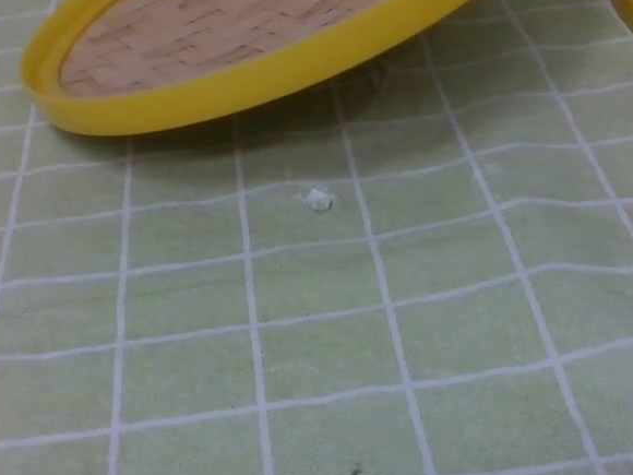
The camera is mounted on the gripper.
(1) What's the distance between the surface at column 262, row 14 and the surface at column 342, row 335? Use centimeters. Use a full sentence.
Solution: As the crow flies, the surface at column 262, row 14 to the surface at column 342, row 335 is 21.9 cm.
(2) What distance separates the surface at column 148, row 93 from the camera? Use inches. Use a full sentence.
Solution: From where the picture was taken, the surface at column 148, row 93 is about 15.0 in away.
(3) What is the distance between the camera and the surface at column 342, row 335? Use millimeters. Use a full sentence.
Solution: Looking through the camera, the surface at column 342, row 335 is about 336 mm away.
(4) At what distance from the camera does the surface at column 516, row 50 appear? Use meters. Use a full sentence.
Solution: Seen from the camera, the surface at column 516, row 50 lies at a depth of 0.476 m.
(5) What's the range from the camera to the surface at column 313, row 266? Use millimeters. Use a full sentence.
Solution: The camera is separated from the surface at column 313, row 266 by 366 mm.
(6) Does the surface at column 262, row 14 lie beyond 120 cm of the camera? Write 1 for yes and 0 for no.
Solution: 0
